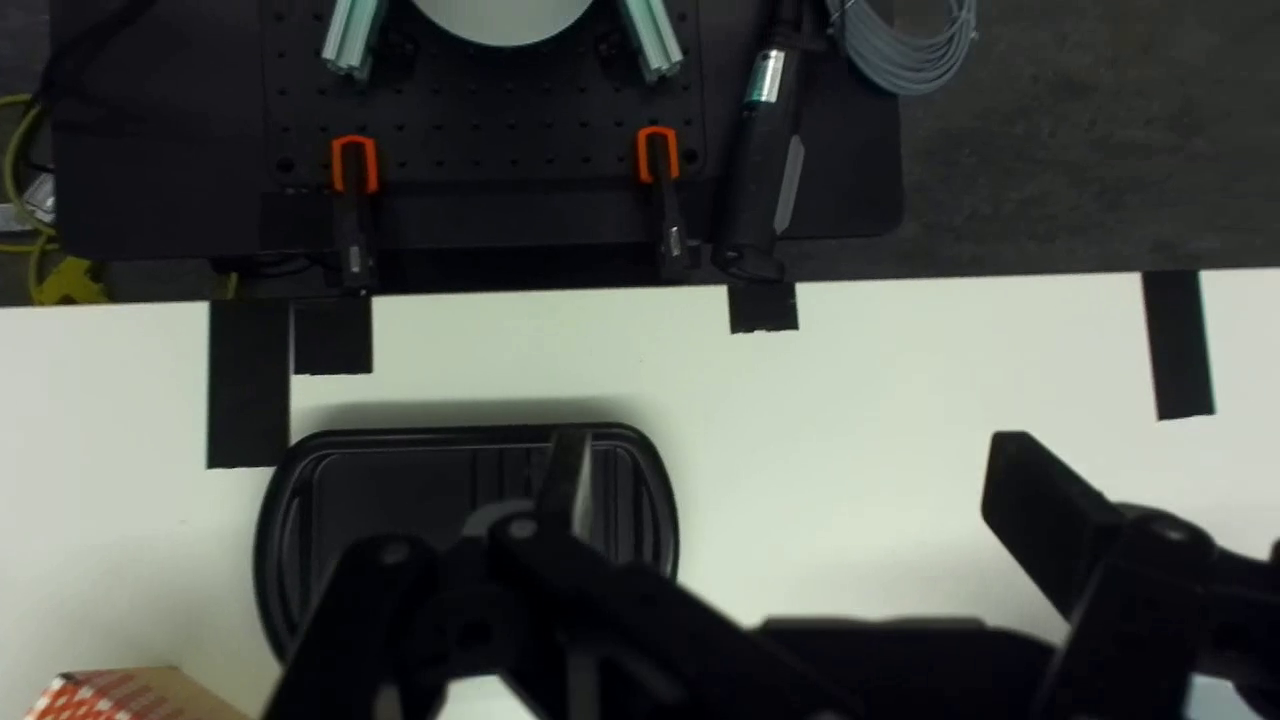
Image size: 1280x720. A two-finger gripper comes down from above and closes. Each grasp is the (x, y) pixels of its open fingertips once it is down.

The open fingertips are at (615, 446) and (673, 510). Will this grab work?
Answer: No

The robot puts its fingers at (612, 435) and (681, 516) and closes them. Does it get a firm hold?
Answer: No

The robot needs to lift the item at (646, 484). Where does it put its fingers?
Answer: [[613, 496], [679, 474]]

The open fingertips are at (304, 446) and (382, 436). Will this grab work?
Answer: No

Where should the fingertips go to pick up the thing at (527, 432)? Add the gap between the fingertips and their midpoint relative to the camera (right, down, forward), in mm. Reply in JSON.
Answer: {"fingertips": [[319, 412], [367, 470]], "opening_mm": 48, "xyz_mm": [-192, 51, 469]}

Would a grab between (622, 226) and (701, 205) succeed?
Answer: Yes

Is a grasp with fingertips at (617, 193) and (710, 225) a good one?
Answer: Yes

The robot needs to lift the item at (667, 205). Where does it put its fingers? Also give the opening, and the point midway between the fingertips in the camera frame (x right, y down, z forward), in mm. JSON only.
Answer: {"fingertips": [[637, 206], [688, 203]], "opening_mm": 37, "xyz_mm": [14, -113, 526]}

